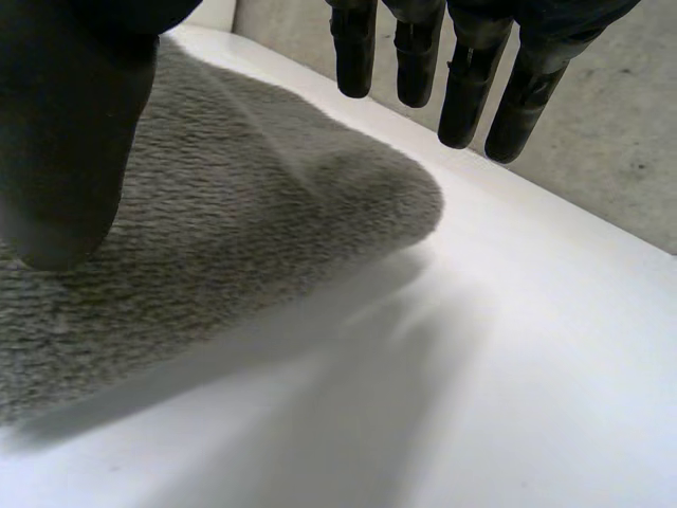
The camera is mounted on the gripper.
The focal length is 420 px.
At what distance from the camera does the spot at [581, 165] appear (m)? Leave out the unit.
0.56

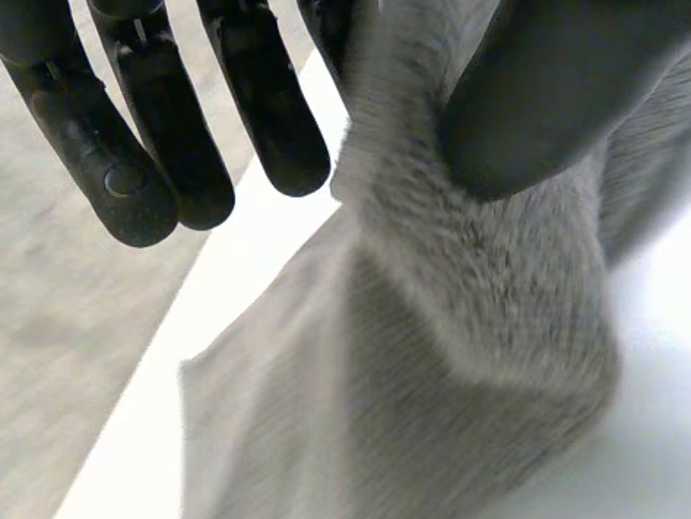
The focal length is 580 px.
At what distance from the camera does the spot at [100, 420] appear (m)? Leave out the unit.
0.56

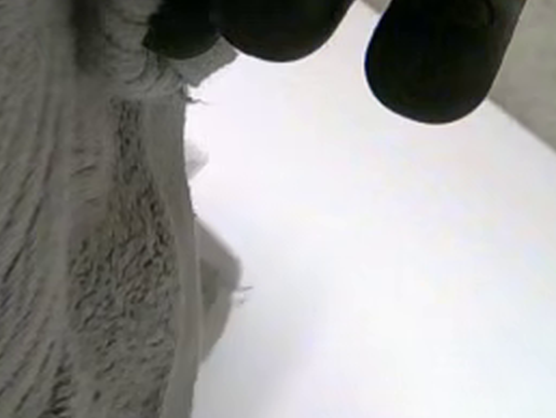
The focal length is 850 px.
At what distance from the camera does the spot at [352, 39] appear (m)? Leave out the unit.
0.63

